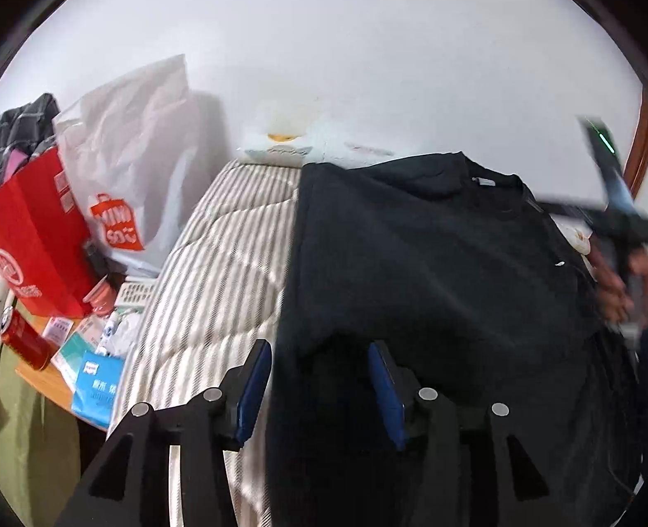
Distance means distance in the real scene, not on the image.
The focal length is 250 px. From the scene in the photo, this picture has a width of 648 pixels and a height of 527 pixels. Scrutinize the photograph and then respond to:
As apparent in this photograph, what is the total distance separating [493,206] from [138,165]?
500mm

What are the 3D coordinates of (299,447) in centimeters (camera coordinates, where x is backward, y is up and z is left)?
(-10.0, -9.0, 1.2)

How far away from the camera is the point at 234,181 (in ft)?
0.923

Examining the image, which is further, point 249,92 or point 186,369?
point 249,92

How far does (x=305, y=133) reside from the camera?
1.098 ft

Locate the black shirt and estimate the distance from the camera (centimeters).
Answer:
(426, 258), 20.6 centimeters

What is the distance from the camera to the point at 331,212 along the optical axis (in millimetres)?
224

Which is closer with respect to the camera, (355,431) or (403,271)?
(355,431)

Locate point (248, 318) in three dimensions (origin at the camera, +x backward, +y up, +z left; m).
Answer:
(-0.163, -0.037, 0.051)

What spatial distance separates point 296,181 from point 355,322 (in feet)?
0.686

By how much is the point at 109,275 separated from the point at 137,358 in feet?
0.999

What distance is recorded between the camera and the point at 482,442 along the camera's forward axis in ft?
0.175

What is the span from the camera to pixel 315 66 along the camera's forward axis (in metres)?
0.269

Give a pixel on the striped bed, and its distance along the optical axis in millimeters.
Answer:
[209, 258], 194 millimeters

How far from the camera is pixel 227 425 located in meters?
0.062

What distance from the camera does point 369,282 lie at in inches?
6.93

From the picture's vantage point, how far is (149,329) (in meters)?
0.140

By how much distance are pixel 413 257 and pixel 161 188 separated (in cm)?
30.8

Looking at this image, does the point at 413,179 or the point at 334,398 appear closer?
the point at 334,398
